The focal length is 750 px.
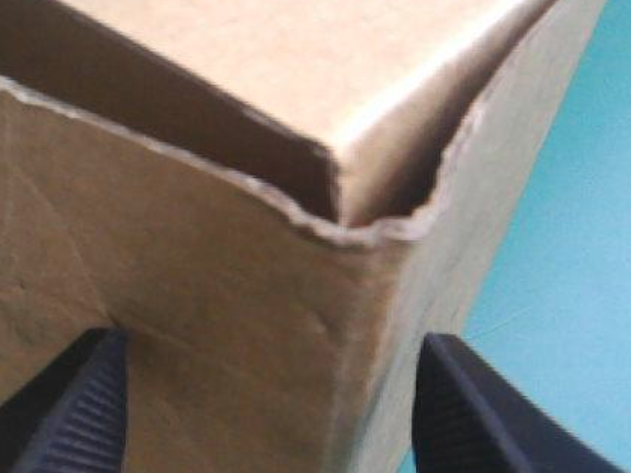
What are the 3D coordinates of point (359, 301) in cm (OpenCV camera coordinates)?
(0.5, 0.8, 9.2)

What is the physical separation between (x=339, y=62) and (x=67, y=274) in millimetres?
55

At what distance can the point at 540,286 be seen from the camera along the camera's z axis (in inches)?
12.38

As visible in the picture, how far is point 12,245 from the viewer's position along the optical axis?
0.121 meters

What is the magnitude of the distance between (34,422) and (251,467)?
4.8 cm

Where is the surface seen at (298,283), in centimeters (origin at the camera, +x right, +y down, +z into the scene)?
(-0.2, 0.6, 9.4)

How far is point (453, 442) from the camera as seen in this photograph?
0.105 meters

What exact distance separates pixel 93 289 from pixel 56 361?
17mm

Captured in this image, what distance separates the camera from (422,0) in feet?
0.387

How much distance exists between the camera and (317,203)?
0.332 feet

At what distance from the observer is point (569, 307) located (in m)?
0.309

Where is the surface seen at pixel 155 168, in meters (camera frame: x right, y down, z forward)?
(-0.021, -0.009, 0.094)

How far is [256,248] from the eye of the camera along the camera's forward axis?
0.094 metres

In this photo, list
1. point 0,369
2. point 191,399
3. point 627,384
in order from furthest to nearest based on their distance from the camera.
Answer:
1. point 627,384
2. point 0,369
3. point 191,399

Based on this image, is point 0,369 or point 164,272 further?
point 0,369

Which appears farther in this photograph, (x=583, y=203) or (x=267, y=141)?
(x=583, y=203)

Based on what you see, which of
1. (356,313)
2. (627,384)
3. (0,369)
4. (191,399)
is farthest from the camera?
(627,384)

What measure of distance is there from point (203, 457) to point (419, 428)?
0.038 meters

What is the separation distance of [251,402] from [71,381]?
0.095ft

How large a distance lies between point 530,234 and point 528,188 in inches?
1.12

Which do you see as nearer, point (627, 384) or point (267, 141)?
point (267, 141)

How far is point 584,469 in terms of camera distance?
8.5cm

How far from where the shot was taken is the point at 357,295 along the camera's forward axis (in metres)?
0.091
